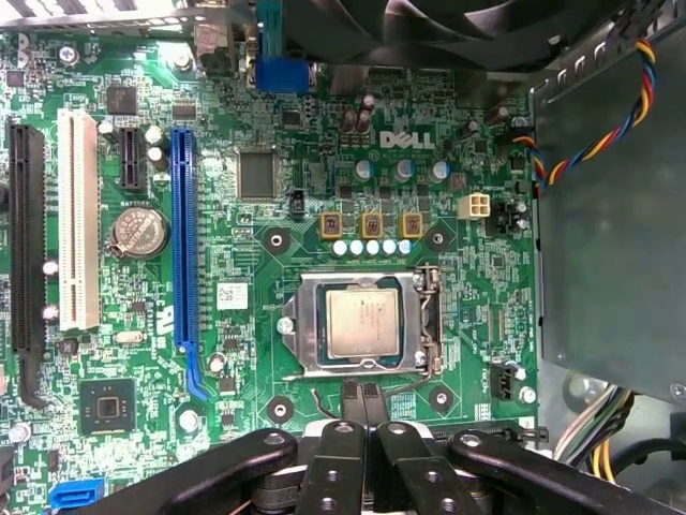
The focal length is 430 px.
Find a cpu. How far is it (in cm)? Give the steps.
Pixel: (362, 322)
Endpoints: (327, 321), (399, 321)
Size in the image = 399 - 327 = 72 px
True size ≈ 3.2 cm
Depth = focal length * true size / size in the image = 430 * 3.2 / 72 = 19.1 cm
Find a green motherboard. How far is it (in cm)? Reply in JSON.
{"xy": [267, 193], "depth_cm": 18.7}
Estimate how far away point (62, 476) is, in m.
0.17
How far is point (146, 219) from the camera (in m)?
0.17
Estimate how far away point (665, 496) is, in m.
0.23
